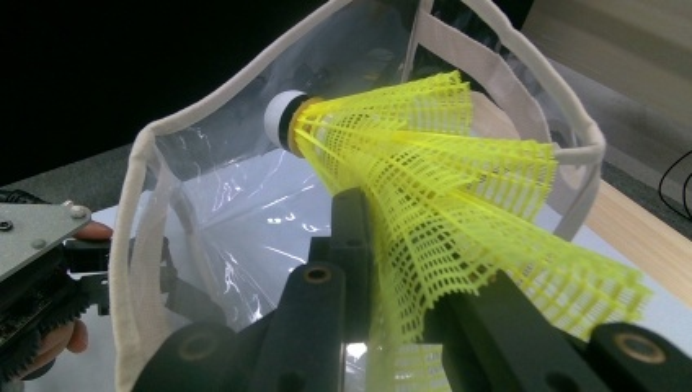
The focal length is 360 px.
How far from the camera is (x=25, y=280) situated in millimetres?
163

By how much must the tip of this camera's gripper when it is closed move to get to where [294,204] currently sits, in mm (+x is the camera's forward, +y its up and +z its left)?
(266, -4, 63)

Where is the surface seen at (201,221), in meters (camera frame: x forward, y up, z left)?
(0.364, -0.027, 0.148)

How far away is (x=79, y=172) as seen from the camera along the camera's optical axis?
4.165 feet

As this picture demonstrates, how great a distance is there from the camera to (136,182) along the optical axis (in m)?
0.163

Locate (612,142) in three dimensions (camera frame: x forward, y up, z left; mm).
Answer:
(1441, 215, -1096)

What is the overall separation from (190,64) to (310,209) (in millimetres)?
864

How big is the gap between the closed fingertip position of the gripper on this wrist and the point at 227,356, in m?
0.068

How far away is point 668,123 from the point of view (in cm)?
150.6

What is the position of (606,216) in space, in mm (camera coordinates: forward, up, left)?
(399, -24, -296)

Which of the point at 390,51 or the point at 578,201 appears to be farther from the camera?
the point at 390,51

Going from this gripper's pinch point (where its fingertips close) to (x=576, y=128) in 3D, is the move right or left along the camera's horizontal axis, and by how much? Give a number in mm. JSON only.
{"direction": "right", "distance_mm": 98}

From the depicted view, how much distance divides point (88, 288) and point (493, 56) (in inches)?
11.36

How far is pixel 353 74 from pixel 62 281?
9.88 inches

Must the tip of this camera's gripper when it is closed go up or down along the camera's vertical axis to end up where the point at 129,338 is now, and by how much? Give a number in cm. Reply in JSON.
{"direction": "down", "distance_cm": 5.2}

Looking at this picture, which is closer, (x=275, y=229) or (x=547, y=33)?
(x=275, y=229)

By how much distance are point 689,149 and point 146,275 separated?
6.302 ft

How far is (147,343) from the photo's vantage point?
6.03 inches

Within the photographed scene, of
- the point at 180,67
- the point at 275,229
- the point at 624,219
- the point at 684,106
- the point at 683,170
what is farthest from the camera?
the point at 683,170

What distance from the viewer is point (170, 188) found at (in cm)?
21.4

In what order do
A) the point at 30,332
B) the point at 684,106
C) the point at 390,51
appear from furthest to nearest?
the point at 684,106
the point at 390,51
the point at 30,332

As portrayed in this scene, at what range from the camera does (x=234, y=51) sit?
1066 mm

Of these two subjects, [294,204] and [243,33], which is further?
[243,33]

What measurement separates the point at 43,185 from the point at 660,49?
211.0cm

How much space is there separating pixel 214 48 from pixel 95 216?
31.98 inches

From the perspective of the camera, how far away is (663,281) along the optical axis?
349 mm

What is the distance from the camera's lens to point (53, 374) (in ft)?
0.888
